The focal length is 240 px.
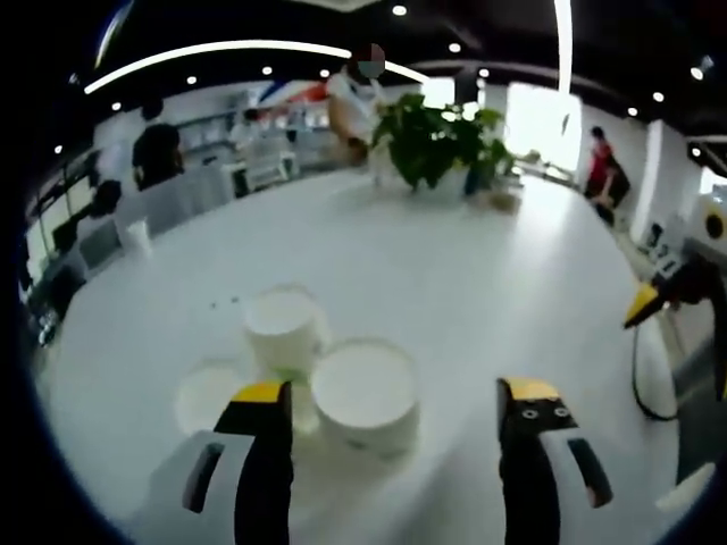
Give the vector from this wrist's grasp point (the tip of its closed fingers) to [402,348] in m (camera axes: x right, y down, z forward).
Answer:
(0.016, 0.014, 0.098)

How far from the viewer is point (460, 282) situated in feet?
1.033

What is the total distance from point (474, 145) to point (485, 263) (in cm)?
34.1

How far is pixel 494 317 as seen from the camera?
0.257 m

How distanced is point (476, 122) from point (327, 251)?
1.568 ft

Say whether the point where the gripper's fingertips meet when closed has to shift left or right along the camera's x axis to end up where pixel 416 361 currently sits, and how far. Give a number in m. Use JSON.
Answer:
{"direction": "right", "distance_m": 0.027}

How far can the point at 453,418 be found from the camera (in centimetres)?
16.1

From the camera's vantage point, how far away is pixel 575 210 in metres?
0.769

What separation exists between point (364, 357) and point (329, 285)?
19.9cm

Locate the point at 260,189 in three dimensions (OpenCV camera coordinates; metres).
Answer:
(-1.363, -0.962, 2.183)

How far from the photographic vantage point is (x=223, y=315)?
24.6 centimetres

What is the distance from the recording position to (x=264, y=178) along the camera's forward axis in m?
2.162

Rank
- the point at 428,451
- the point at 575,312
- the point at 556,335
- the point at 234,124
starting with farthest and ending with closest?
1. the point at 234,124
2. the point at 575,312
3. the point at 556,335
4. the point at 428,451

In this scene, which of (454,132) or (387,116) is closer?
(454,132)

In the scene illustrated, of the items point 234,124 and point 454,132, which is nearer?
point 454,132

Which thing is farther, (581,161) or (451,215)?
(581,161)

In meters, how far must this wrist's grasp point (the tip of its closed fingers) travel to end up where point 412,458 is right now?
0.077

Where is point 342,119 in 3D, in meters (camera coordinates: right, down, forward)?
(-0.242, -0.830, 1.043)

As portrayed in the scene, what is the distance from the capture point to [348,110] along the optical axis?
3.363 feet

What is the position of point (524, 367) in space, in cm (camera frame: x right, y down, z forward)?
(13.1, 8.5, 19.7)

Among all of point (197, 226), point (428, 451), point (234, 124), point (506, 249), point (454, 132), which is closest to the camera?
point (428, 451)

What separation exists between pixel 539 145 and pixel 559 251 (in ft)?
14.931

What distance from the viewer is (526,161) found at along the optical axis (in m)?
2.883

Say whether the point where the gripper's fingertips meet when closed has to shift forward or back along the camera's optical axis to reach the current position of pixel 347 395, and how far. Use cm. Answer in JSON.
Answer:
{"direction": "back", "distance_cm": 2.7}

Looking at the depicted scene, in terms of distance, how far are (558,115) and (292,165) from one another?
460.0cm

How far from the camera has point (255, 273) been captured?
325 millimetres

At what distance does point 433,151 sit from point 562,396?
54.2 cm
